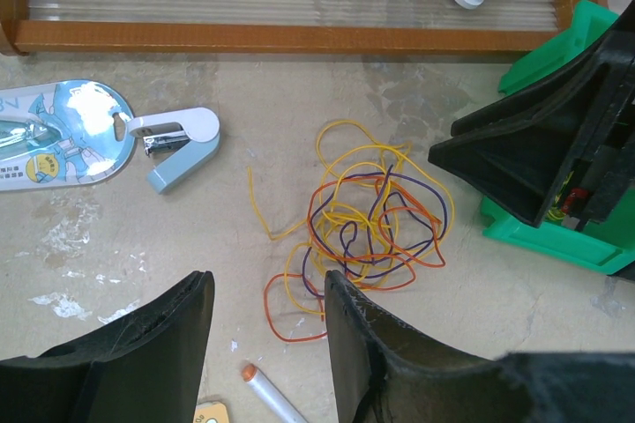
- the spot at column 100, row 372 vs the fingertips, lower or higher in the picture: Lower.
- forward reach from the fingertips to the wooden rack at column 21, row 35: 18.8 cm.
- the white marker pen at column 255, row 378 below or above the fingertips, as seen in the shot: Below.
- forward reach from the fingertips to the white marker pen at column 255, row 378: 1.9 cm.
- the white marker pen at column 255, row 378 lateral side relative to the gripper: Left.
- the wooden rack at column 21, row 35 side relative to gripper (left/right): Left.
